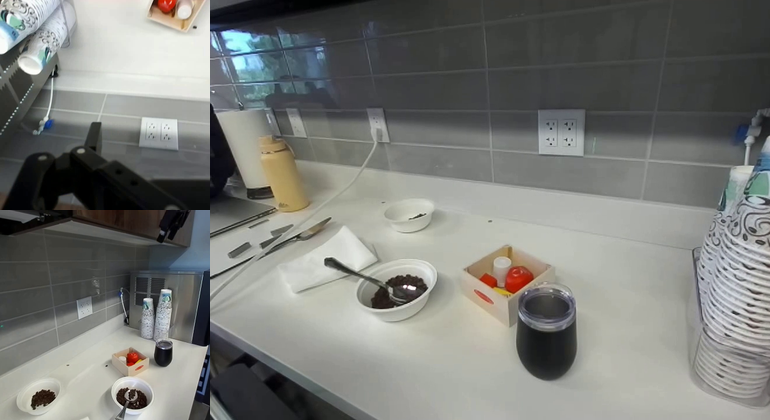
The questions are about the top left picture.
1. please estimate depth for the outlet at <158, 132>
about 74.0 centimetres
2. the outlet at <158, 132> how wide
about 13.0 centimetres
